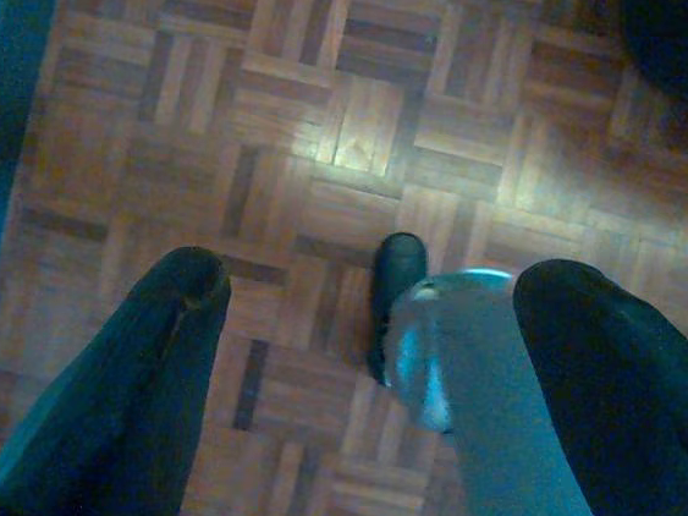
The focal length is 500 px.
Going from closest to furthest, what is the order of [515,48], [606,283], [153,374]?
[153,374] → [606,283] → [515,48]

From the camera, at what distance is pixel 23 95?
2.059 ft

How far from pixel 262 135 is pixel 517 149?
0.33 metres

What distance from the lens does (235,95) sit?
0.65 m

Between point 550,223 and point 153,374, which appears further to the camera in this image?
point 550,223

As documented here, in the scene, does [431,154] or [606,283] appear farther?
[431,154]

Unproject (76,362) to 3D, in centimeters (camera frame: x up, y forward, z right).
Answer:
(-1.4, 6.5, -3.5)

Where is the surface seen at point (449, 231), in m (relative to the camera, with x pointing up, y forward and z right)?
(0.035, 0.648, 0.136)

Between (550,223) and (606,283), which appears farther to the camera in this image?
(550,223)

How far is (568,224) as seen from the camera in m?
0.65

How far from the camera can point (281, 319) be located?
657 millimetres

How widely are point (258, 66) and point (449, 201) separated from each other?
305mm

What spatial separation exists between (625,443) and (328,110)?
2.032ft

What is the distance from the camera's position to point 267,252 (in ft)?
2.14

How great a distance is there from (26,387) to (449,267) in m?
0.59

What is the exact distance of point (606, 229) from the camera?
0.66 meters

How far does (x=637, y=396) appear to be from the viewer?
0.220 feet

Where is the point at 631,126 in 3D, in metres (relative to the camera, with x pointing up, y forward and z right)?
(0.171, 0.645, 0.374)

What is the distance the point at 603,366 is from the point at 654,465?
1.4cm

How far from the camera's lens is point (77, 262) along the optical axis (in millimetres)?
660

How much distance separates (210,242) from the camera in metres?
0.66

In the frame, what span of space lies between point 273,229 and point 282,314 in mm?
113

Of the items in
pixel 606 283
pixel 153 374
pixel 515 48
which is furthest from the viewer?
pixel 515 48
